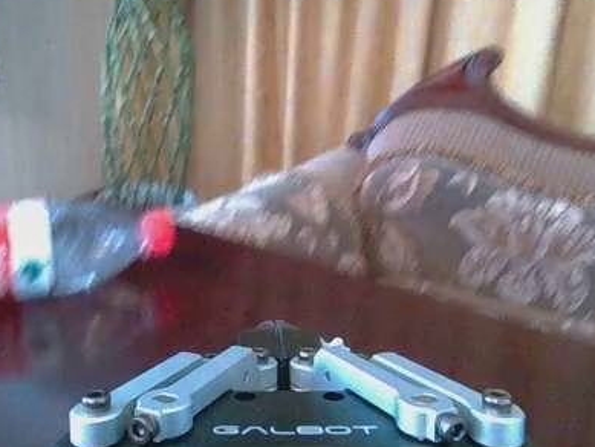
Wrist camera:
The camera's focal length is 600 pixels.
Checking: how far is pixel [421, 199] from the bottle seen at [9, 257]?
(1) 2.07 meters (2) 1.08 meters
2
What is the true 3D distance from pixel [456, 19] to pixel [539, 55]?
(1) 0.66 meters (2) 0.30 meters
2
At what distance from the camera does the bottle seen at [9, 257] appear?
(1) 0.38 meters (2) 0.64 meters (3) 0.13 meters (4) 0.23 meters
1
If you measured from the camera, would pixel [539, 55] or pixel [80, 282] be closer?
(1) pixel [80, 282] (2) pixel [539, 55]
1
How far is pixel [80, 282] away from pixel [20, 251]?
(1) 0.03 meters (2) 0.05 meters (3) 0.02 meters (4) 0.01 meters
2
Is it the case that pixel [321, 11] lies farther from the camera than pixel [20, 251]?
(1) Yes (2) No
1
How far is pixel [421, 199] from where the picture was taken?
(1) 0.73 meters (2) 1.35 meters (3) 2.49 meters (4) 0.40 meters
2
